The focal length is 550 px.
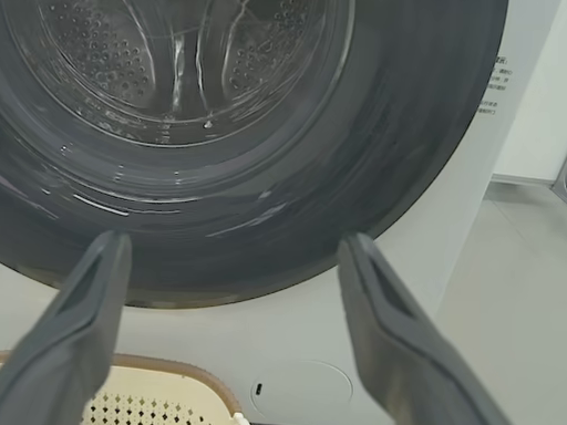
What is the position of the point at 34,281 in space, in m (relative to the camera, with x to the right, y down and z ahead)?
(-0.234, 0.066, 0.501)

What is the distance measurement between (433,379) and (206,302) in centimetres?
41.7

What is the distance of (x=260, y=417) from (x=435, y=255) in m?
0.274

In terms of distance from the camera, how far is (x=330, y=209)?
43.9cm

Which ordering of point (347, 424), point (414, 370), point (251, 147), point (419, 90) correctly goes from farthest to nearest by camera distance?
1. point (347, 424)
2. point (251, 147)
3. point (419, 90)
4. point (414, 370)

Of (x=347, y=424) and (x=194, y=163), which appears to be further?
(x=347, y=424)

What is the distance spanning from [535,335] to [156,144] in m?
0.712

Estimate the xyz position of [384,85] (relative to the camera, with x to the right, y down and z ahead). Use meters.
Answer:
(0.073, -0.092, 0.399)

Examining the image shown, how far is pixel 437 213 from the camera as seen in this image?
1.600 ft

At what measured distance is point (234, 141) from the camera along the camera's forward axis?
47.0cm

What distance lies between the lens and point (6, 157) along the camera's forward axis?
42.0 centimetres

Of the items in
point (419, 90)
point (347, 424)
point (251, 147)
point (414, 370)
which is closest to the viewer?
point (414, 370)

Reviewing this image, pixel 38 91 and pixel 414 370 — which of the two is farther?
pixel 38 91

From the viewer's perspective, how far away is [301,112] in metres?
0.445

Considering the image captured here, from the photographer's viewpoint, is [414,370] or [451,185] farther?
[451,185]

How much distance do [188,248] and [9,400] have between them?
0.384 meters

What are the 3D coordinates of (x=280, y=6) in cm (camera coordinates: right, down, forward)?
(-0.2, -15.9, 41.2)

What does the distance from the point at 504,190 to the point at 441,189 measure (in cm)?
98.6

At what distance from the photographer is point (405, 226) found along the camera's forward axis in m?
0.493

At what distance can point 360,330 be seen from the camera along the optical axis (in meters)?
0.094

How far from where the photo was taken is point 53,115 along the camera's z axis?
17.51 inches

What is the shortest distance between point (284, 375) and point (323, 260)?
0.192 metres

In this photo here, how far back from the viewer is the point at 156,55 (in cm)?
44.7
